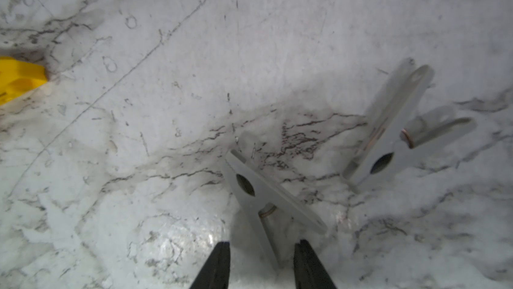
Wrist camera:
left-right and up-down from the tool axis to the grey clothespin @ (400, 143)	right by 5.5 centimetres, up by 5.0 centimetres
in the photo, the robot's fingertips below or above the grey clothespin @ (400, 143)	below
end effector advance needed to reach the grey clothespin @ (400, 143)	1.1 centimetres
